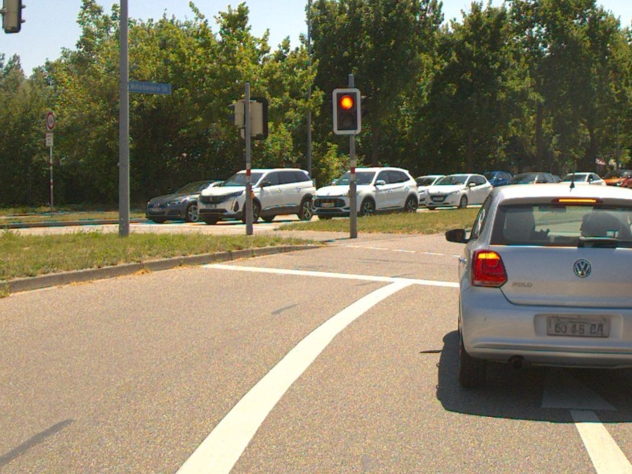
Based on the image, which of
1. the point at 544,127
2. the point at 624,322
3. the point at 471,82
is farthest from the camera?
the point at 544,127

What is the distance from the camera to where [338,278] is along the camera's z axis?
1516 cm

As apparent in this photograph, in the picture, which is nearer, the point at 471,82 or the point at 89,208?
the point at 89,208

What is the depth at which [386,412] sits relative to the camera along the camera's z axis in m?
6.79

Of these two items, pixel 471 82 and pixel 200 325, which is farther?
pixel 471 82

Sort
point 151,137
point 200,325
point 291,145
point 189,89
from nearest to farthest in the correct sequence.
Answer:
point 200,325 → point 189,89 → point 151,137 → point 291,145

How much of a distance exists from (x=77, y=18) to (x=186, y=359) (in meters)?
34.6

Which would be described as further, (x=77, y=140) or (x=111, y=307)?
(x=77, y=140)

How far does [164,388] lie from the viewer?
24.4 ft

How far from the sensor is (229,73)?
39560mm

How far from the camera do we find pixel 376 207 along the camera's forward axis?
3212 cm

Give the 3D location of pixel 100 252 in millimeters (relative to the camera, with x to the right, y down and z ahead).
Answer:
(-3322, 223, 15904)

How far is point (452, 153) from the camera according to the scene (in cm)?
6620

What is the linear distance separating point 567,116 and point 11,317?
62.4 meters

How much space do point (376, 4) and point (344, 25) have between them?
80.5 inches

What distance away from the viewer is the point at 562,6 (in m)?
61.7

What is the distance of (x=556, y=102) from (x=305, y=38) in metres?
23.9

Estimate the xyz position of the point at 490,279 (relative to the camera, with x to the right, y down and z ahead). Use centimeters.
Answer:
(123, 28, 718)

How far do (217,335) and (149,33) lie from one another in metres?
31.6

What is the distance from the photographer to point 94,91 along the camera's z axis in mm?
41055

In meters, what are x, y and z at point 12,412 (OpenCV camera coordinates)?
(-1.96, 1.08, 6.73)

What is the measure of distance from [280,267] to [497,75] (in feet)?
137

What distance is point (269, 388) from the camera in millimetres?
7557
